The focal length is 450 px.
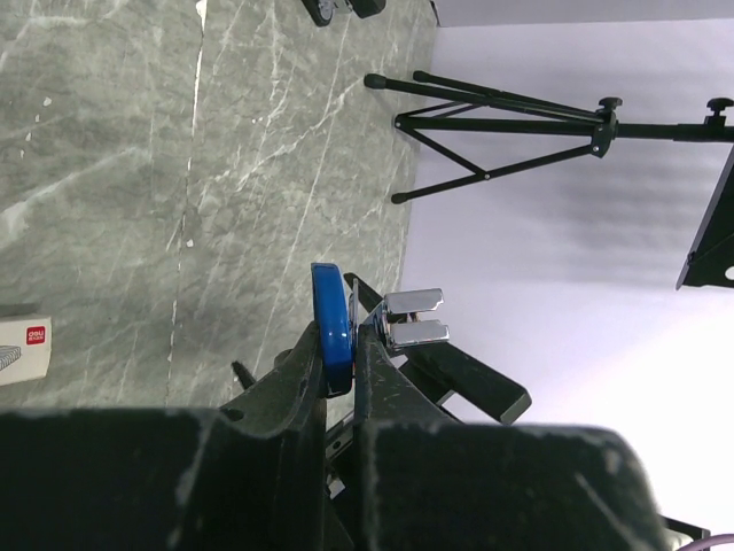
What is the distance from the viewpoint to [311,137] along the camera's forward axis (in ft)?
1.545

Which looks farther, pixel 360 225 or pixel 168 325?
pixel 360 225

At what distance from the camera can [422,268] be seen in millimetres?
905

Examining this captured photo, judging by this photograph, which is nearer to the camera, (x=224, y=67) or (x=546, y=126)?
(x=224, y=67)

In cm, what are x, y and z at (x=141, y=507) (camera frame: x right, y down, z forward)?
(-1.5, 1.5, 3.0)

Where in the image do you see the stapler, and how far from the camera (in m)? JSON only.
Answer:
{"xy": [330, 326], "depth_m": 0.114}

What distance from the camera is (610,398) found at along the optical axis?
2.658ft

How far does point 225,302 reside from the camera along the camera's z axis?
378mm

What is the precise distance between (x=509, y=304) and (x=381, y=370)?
80.4 centimetres

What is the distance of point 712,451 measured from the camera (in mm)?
764

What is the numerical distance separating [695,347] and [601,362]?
150 mm

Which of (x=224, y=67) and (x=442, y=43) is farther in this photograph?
(x=442, y=43)

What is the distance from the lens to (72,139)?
23.6 cm

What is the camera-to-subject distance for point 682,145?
75.4 centimetres

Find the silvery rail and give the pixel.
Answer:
(419, 333)

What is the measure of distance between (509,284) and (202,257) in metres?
0.649

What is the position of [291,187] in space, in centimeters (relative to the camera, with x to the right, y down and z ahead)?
(-7.4, -9.1, 44.9)

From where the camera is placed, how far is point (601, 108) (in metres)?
0.576
